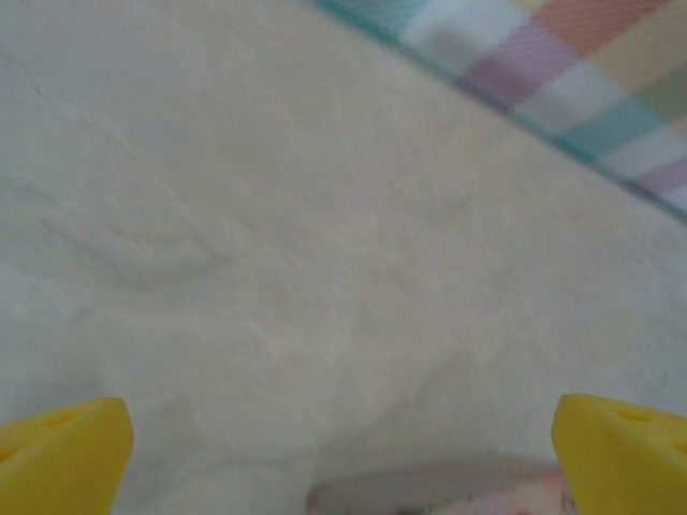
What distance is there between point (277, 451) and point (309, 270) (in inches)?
4.44

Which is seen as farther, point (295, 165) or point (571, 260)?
point (571, 260)

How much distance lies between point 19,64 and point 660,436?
30.7 centimetres

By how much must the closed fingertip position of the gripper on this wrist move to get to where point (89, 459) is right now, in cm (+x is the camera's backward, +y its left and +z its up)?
(1.4, 4.8, -0.3)

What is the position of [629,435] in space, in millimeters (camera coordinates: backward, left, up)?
(-70, -49, -30)

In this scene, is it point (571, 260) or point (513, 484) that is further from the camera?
point (571, 260)

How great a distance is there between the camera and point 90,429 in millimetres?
79

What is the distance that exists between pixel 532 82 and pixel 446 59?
0.105 meters

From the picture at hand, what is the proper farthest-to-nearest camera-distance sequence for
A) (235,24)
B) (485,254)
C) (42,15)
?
1. (485,254)
2. (235,24)
3. (42,15)

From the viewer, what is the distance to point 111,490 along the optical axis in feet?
0.283

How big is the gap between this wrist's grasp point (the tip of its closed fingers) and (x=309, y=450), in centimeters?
17.9

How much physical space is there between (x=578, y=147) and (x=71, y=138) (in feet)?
1.896

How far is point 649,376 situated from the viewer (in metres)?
0.482

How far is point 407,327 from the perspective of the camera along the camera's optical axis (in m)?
0.315

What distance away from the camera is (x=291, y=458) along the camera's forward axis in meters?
0.245

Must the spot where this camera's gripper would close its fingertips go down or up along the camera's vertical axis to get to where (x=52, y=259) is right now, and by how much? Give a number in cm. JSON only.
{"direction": "up", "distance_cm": 3.5}

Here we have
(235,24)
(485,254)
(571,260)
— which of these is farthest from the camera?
(571,260)

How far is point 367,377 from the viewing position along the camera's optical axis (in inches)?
11.28

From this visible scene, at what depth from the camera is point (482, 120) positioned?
44.3 centimetres

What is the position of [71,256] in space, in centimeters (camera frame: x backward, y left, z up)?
(-21.5, 13.7, 0.1)

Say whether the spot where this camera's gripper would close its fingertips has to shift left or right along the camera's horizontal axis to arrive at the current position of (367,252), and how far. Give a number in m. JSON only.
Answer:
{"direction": "right", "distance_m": 0.022}

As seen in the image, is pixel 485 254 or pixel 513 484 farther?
pixel 485 254

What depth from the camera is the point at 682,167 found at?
1.933 ft

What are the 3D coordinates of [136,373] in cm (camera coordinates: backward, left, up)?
(-21.6, 10.3, -5.9)

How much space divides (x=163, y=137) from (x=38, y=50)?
78 mm

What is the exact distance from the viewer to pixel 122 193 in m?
0.236

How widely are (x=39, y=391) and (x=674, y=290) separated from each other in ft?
2.353
